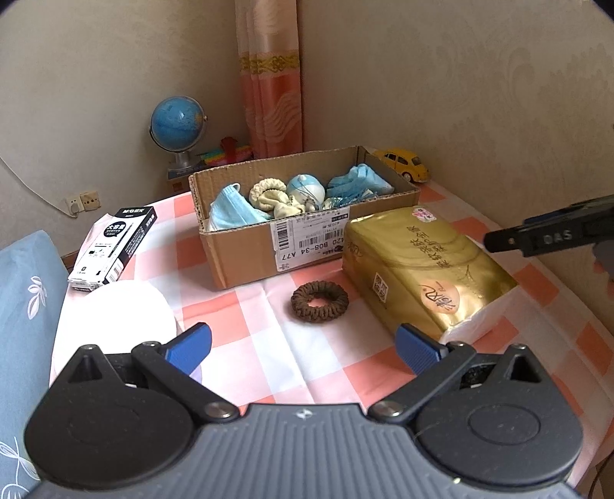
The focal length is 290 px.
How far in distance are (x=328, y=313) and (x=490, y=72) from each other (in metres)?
0.382

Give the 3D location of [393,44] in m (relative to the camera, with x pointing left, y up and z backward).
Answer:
(-0.165, 0.394, -0.403)

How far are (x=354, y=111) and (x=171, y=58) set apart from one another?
79.9 cm

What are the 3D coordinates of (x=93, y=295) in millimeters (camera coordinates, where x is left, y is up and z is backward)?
(159, -28, -172)

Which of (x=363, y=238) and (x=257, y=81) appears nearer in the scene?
(x=363, y=238)

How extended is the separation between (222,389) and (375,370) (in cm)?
11.6

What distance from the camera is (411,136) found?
465 mm

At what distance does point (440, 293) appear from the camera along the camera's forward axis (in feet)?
0.583

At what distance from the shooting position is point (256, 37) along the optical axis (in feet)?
2.000

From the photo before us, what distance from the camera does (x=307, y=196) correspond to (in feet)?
1.054

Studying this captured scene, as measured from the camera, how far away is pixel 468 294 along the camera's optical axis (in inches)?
6.91

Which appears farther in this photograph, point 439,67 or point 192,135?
point 192,135

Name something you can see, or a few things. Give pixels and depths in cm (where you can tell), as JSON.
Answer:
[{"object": "brown scrunchie", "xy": [319, 300], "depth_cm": 25.5}, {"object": "globe", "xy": [177, 123], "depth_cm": 84.2}, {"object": "blue cushion", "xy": [23, 307]}, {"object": "open cardboard box", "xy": [246, 250], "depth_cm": 24.3}, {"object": "black-and-white carton", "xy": [115, 246], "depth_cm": 30.1}, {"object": "white lid", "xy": [123, 319], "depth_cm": 15.9}]

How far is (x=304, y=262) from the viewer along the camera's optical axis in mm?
282

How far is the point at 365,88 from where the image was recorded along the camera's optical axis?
530mm

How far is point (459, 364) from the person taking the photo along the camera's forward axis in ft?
0.252

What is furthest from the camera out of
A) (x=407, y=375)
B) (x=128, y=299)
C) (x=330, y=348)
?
(x=330, y=348)

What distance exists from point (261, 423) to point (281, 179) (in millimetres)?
332
